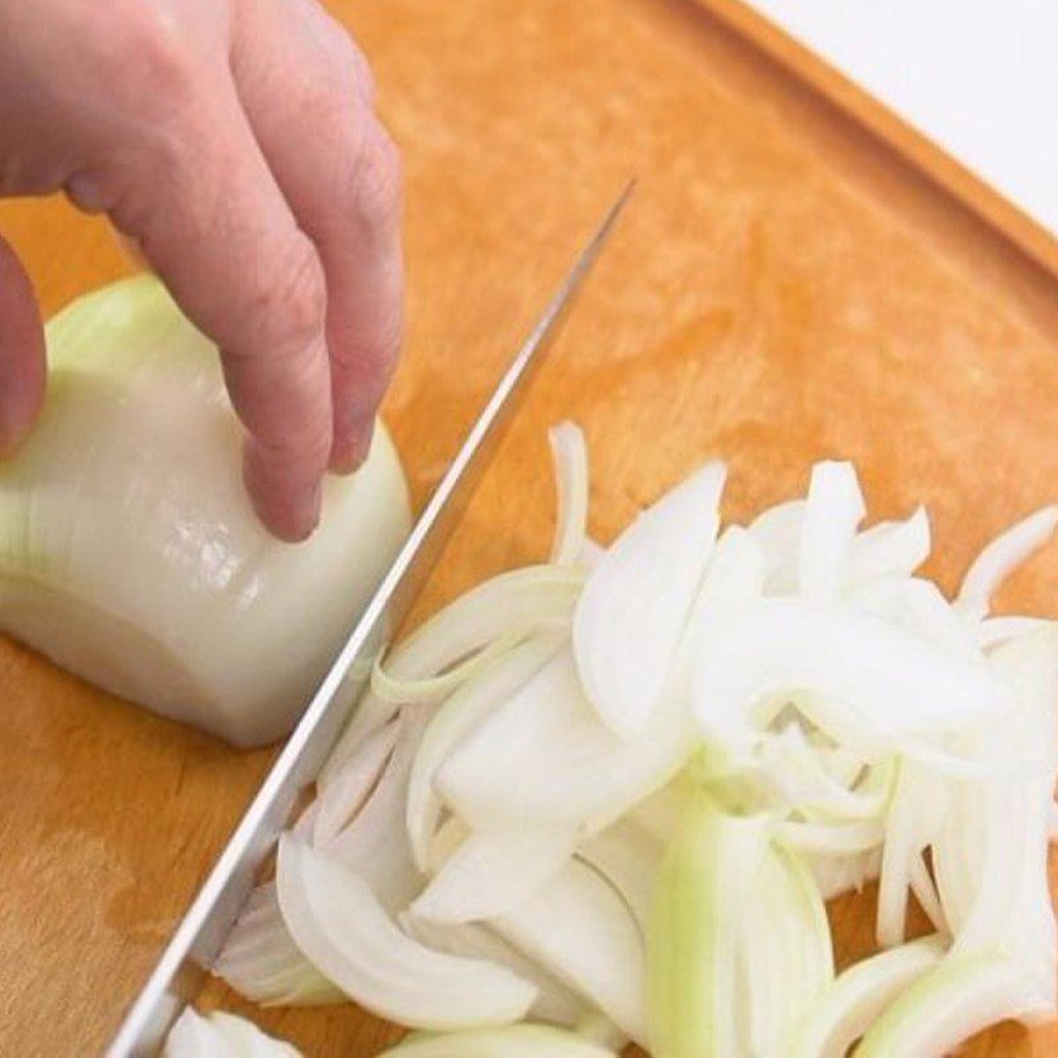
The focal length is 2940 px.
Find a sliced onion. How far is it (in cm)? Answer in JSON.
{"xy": [837, 673], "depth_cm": 55.7}
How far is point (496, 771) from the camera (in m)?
0.55
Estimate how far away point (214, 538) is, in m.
0.56
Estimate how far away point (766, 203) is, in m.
0.67
